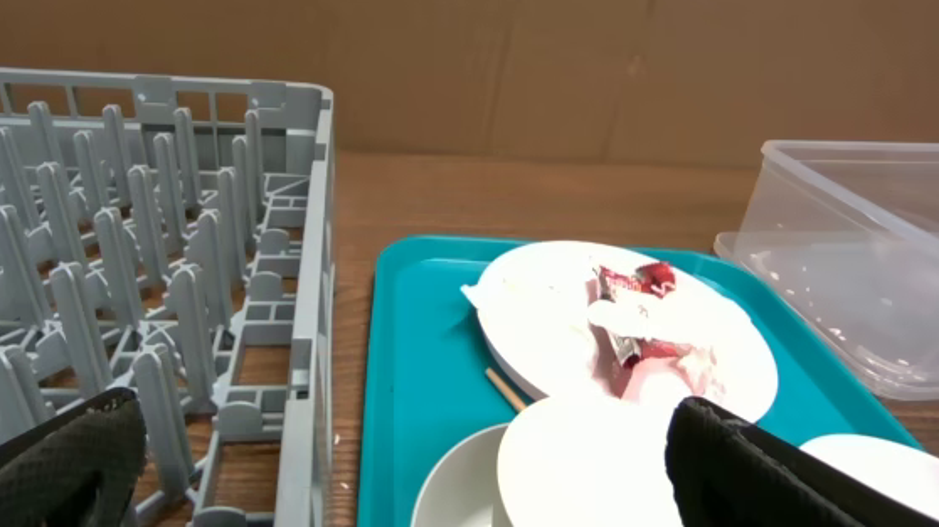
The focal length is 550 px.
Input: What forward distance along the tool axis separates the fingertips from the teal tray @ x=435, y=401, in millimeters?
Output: Around 163 mm
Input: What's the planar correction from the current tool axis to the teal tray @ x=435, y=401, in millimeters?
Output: Right: 15 mm / down: 153 mm
